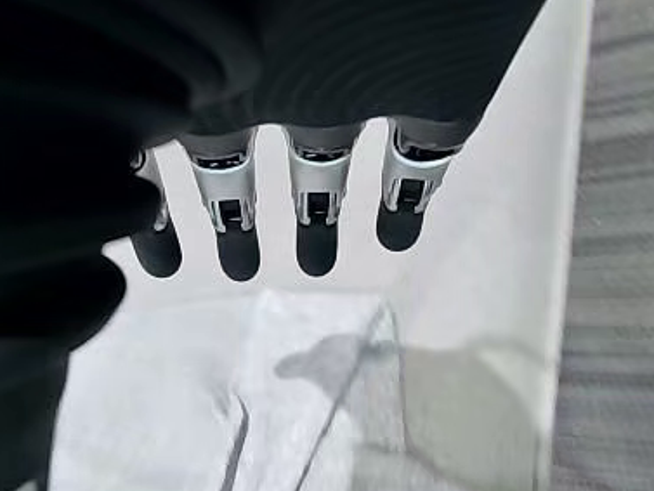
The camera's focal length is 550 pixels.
checking depth order, pixel 377,467 or pixel 219,99 nearer the camera?
1. pixel 219,99
2. pixel 377,467
1. pixel 219,99
If I'm looking through this camera, how far away is pixel 125,361?
1. 67 centimeters
2. 45 centimeters
3. 30 centimeters
3. 30 centimeters
Figure out whether pixel 450,37 or pixel 339,422 is nearer the camera.
1. pixel 450,37
2. pixel 339,422
1. pixel 450,37
How far apart, point to point, are pixel 219,99 and pixel 450,37? Roughly is fine.
3 centimeters
Does pixel 467,2 appear closer to the camera than pixel 415,195 in this picture?
1. Yes
2. No
1. Yes
